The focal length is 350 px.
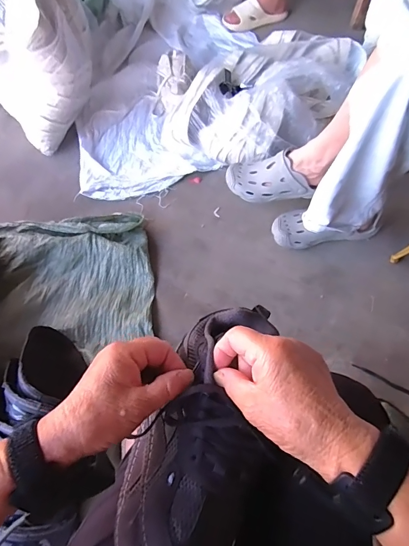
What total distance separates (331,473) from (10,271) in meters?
0.898

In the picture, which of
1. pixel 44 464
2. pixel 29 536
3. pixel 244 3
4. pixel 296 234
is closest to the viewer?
pixel 44 464

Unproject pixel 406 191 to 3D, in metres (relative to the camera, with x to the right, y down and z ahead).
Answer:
(0.598, -0.241, 1.048)

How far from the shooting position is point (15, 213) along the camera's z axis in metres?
1.013

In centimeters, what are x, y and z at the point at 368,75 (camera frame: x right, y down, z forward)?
(24.3, -29.3, 52.6)

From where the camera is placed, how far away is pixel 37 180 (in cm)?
108.1

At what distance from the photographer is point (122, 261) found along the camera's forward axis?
894 mm

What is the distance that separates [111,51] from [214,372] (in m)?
1.445

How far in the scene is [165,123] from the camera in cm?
109.0

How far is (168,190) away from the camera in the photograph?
1034 millimetres

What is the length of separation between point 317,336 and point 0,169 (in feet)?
3.500

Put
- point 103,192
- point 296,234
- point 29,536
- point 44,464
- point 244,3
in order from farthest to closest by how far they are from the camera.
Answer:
point 244,3 > point 103,192 > point 296,234 > point 29,536 > point 44,464

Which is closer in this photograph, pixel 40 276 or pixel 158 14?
pixel 40 276

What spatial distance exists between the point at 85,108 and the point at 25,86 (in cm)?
21.2

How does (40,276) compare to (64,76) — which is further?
(64,76)

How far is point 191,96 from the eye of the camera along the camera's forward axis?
3.302 feet

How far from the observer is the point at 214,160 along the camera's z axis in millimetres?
1078

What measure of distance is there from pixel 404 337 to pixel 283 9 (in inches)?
54.36

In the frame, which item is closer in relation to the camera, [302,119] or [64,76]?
[302,119]

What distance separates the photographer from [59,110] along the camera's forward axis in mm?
1063

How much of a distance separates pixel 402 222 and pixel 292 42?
0.628 metres

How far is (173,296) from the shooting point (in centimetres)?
87.6

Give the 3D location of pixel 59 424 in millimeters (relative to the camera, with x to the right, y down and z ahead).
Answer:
(-107, 112, 262)
